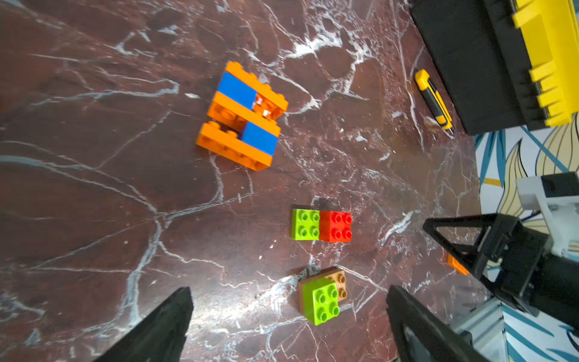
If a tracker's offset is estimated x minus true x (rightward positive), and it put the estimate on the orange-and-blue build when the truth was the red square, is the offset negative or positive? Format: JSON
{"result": "negative"}
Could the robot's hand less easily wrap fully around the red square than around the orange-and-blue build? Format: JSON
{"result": "no"}
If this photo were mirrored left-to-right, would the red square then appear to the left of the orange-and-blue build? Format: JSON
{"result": "yes"}
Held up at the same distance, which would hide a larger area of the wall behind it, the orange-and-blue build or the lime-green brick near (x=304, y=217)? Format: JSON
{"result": "the orange-and-blue build"}
